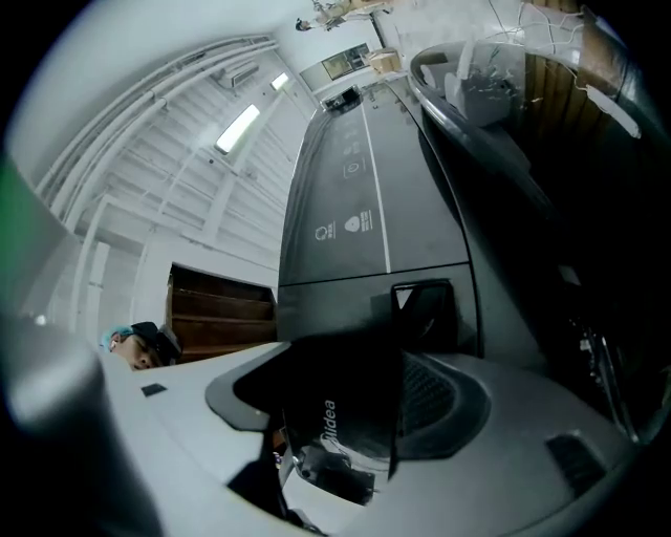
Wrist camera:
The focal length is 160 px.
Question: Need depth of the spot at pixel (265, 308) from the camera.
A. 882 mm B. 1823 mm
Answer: B

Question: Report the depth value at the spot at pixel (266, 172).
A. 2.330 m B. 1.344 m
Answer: A

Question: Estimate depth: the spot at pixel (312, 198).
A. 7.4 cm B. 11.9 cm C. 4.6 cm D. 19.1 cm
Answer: B

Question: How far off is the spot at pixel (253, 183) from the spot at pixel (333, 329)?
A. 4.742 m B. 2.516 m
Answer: B

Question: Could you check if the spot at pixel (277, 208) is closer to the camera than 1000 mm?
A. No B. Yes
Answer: A

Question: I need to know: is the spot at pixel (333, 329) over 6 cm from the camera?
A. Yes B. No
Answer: A

